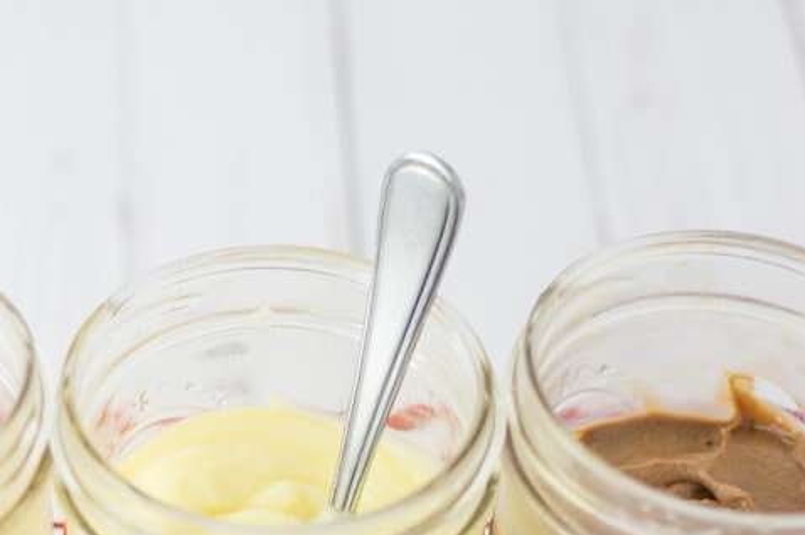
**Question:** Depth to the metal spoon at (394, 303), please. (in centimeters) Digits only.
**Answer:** 58.6

